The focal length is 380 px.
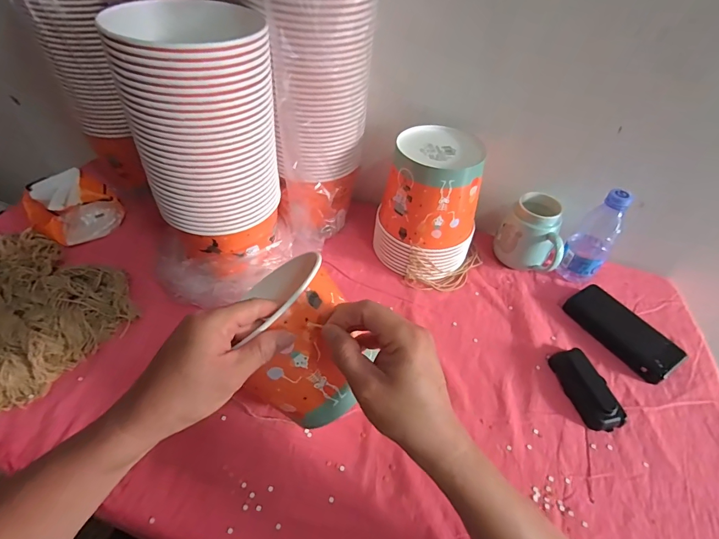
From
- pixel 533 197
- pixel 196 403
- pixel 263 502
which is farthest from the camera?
pixel 533 197

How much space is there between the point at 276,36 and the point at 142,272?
50.5 centimetres

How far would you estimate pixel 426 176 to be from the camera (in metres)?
0.55

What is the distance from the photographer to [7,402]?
466mm

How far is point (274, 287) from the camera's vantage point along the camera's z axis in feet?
1.59

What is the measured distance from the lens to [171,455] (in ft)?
1.44

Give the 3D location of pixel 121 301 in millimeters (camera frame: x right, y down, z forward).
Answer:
(-346, 47, 560)

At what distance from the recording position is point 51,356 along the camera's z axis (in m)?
0.49

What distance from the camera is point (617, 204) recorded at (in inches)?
22.29

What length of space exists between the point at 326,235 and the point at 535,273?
0.36 metres

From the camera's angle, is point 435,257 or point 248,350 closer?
point 248,350

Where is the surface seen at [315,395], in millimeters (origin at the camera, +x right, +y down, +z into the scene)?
(-45, 128, 389)

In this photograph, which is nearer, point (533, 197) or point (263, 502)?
point (263, 502)

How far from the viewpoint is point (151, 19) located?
435mm

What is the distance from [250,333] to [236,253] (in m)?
0.23

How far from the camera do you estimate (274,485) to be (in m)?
0.43

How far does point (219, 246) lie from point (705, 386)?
697 millimetres

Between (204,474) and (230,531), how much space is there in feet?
0.21

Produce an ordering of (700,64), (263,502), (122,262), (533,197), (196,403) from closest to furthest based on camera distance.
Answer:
1. (196,403)
2. (263,502)
3. (700,64)
4. (533,197)
5. (122,262)

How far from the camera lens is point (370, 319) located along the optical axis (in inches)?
12.40

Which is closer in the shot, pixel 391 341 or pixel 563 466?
pixel 391 341

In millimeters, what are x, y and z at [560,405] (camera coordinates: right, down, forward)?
(262, 177, 501)

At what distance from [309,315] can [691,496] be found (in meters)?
0.48
